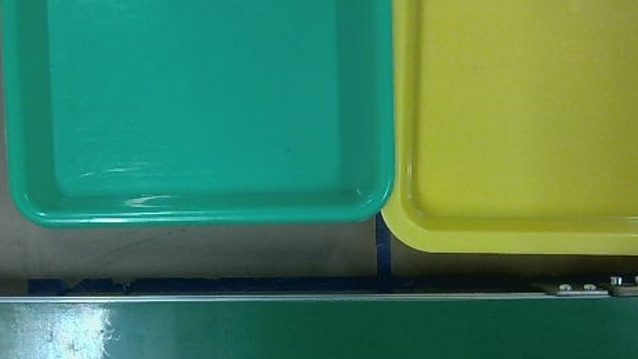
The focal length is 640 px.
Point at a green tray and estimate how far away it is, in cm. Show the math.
Position in the image: (199, 75)
Edge pixels: (4, 77), (390, 70)
Span in the image = √((390 − 4)² + (77 − 70)²) = 386 px
True span ≈ 24.6 cm
Depth = focal length × true span / span in the image = 640 × 24.6 / 386 = 40.8 cm
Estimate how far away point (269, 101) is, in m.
0.429
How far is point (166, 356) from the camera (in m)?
0.379
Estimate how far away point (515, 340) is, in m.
0.378
